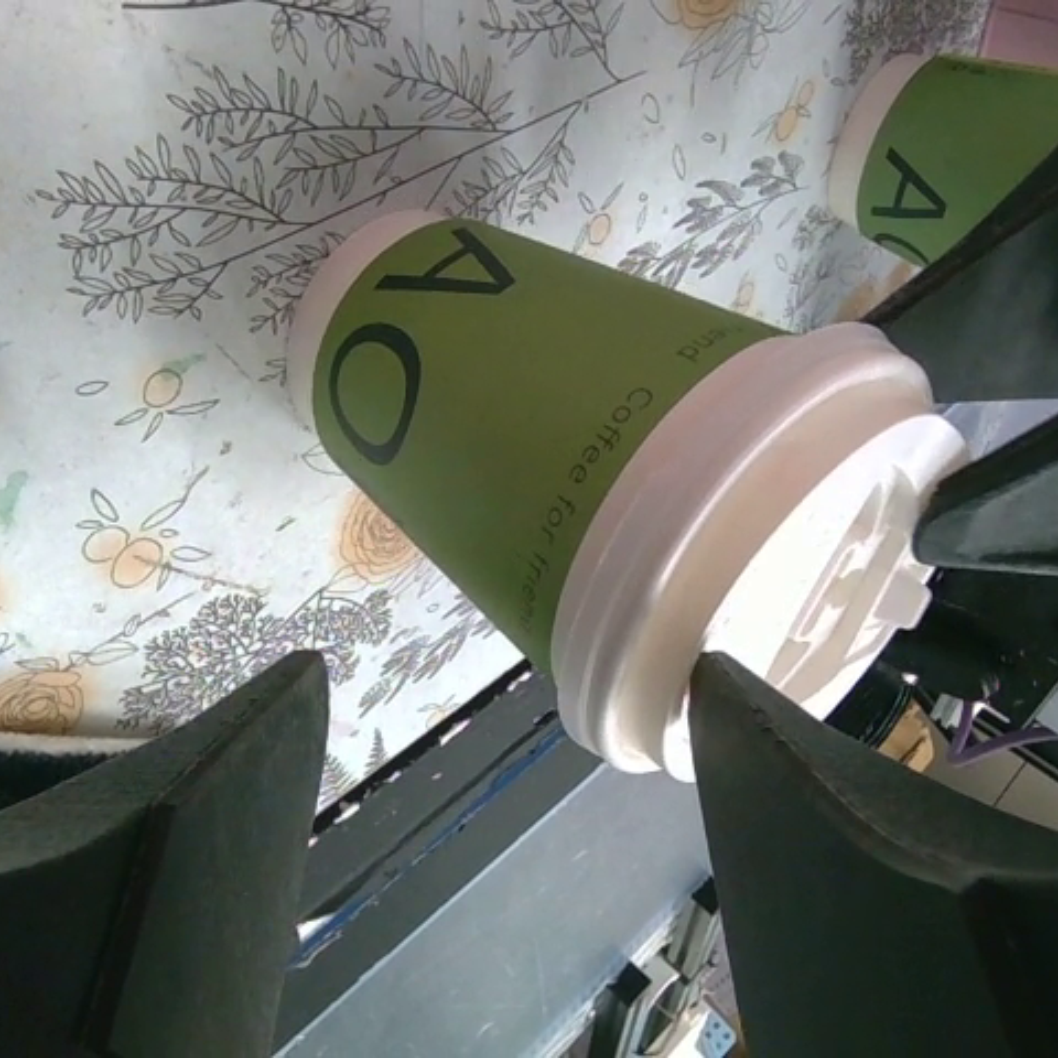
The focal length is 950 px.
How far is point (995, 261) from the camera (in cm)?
19.1
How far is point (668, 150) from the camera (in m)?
0.269
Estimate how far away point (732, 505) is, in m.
0.140
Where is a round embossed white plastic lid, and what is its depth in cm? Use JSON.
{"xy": [743, 560], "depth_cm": 14.1}
